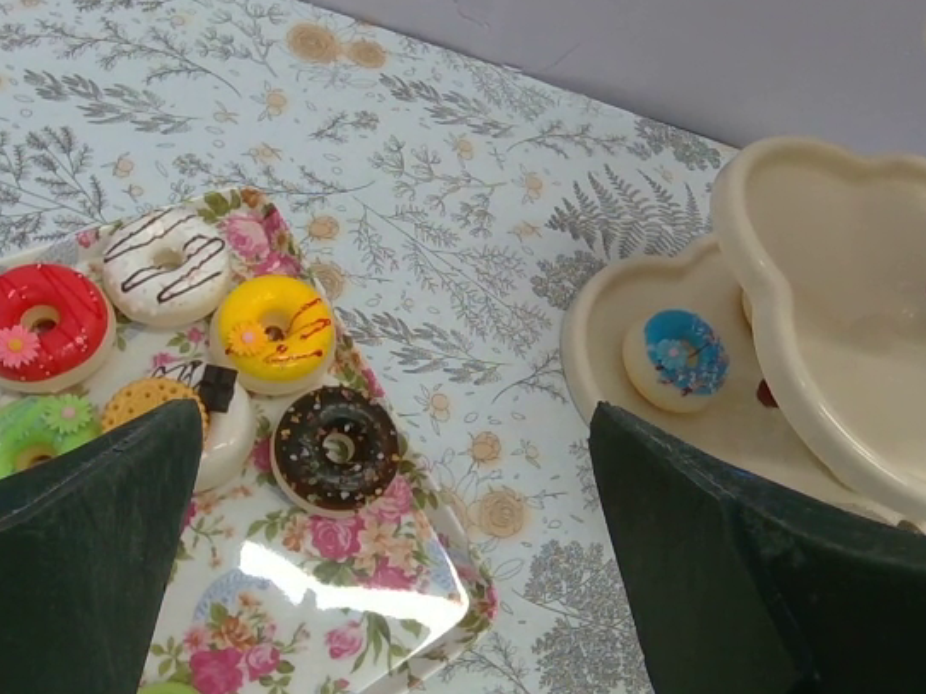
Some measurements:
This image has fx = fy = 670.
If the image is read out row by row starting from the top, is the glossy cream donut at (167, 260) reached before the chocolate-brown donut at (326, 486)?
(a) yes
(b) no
(a)
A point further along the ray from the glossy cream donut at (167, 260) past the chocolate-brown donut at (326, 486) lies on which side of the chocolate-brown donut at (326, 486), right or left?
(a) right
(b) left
(a)
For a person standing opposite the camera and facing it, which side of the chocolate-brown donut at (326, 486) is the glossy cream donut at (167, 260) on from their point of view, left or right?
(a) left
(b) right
(b)
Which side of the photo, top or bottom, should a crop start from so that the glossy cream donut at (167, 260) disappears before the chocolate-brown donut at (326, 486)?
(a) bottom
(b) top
(b)
